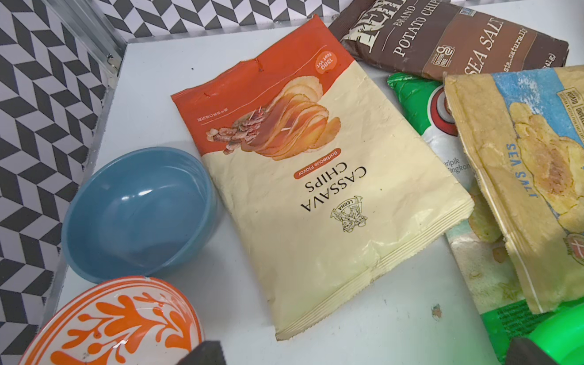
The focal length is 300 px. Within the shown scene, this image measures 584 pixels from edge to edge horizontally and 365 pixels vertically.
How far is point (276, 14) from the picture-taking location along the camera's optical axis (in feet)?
1.395

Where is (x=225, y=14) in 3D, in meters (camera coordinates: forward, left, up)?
(0.432, 0.087, 0.219)

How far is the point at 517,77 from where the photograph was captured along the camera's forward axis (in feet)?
0.901

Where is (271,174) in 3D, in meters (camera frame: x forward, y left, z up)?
(0.276, 0.015, 0.006)

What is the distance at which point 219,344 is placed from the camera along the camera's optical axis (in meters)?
0.094

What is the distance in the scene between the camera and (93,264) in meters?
0.275

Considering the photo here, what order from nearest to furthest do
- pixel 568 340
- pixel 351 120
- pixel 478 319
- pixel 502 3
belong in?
pixel 568 340 → pixel 478 319 → pixel 351 120 → pixel 502 3

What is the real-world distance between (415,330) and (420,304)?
0.020m

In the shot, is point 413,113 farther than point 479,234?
Yes

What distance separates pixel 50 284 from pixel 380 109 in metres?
0.372

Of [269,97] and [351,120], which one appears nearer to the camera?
[351,120]

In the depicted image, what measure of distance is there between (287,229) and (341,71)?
0.537 feet

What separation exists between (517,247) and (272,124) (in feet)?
0.776

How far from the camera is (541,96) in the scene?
0.266 metres

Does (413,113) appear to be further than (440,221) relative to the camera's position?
Yes

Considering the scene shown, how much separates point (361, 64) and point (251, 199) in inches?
7.89

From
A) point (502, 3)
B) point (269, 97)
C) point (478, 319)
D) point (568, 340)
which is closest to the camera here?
point (568, 340)

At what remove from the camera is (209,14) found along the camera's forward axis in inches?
17.15

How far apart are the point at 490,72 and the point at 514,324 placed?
23.4 cm

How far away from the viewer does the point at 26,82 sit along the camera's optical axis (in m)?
0.360

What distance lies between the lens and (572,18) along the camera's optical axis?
1.170 feet

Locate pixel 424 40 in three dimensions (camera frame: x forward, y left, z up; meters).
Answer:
(0.307, -0.149, 0.148)

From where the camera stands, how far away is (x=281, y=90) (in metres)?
0.317
